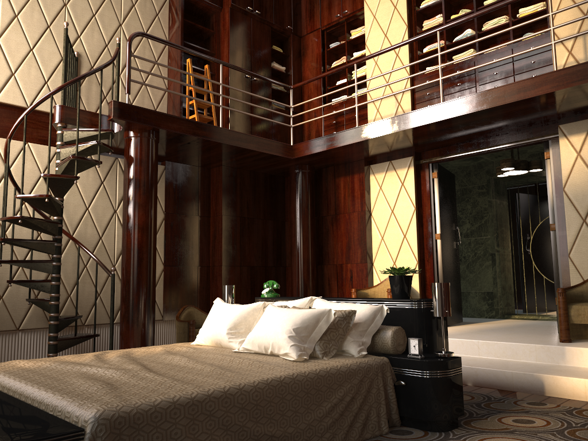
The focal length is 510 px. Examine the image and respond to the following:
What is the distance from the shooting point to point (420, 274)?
5507 mm

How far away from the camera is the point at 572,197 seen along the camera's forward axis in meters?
4.46

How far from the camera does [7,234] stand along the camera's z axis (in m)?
4.67

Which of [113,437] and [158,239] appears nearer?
[113,437]

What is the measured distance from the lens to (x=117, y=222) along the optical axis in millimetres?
5436

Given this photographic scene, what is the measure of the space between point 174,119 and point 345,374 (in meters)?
3.25

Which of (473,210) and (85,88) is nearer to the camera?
(85,88)

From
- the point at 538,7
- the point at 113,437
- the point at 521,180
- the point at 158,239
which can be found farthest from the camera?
the point at 521,180

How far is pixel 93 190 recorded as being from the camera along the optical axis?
528 cm

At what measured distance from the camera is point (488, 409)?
3.04 m

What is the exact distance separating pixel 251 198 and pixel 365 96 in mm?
1897

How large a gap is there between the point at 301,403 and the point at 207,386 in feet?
1.54

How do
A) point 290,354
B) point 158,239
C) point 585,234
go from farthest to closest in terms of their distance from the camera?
point 158,239, point 585,234, point 290,354

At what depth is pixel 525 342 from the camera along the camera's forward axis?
13.1 ft

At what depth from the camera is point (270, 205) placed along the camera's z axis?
6705mm

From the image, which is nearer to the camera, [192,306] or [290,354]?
[290,354]

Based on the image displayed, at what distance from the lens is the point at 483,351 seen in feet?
13.7

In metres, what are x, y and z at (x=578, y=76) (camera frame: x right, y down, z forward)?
(2.13, -1.08, 3.81)

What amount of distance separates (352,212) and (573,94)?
2.71 m

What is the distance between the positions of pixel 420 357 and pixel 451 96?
11.8ft

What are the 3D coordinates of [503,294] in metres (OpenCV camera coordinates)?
(2.73, 0.97, 6.61)

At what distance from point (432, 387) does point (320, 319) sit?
660 millimetres

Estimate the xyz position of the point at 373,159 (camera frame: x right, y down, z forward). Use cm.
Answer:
(94, -72, 601)
